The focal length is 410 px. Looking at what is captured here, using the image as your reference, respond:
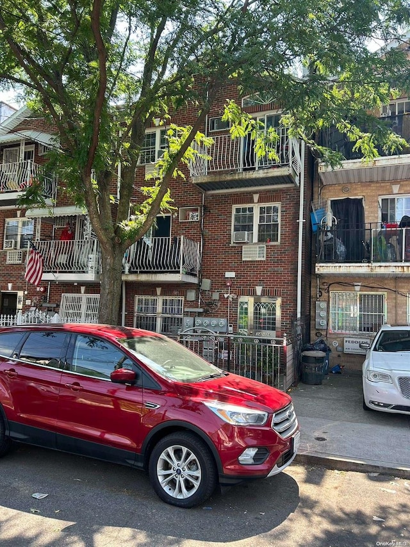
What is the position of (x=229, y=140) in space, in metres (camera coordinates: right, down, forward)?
(0.72, -4.00, 12.34)

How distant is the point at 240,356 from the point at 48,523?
6026 mm

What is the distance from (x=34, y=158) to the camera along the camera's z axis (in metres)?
15.5

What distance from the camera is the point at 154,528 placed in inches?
138

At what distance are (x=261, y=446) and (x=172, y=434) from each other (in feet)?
2.84

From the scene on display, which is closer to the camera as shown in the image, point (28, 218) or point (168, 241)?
point (168, 241)

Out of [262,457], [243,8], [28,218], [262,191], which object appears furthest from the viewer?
[28,218]

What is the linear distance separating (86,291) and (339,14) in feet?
35.3

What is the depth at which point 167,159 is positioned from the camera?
27.9 ft

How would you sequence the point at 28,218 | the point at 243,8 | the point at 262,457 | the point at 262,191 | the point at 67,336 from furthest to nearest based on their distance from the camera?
the point at 28,218 → the point at 262,191 → the point at 243,8 → the point at 67,336 → the point at 262,457

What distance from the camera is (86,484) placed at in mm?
4395

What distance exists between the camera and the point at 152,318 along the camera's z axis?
13164 millimetres

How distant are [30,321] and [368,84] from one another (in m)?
11.7

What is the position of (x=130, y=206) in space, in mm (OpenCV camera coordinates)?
(-1582, -1419, 8703)

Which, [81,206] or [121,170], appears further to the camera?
[121,170]

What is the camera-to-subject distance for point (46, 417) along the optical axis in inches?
183

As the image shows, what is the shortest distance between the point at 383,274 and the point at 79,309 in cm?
971

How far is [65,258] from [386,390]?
10321 mm

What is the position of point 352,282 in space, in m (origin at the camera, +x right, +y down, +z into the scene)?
(4.26, 0.25, 11.85)

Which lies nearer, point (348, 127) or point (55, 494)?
point (55, 494)

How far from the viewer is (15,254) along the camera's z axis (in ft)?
50.3

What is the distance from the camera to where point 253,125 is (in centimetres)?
936

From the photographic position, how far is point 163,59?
27.0ft
